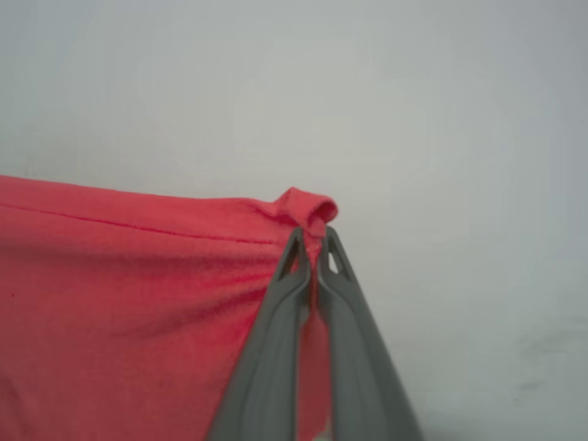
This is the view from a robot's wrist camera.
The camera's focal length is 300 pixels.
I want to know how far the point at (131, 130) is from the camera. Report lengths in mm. 421 mm from the camera.
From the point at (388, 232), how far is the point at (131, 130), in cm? 37.1 cm or so.
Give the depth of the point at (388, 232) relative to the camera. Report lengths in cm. Approximately 36.3 cm.
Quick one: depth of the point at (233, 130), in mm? Close to 416 mm.
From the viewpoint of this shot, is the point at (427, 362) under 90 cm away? yes
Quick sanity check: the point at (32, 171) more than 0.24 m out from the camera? yes
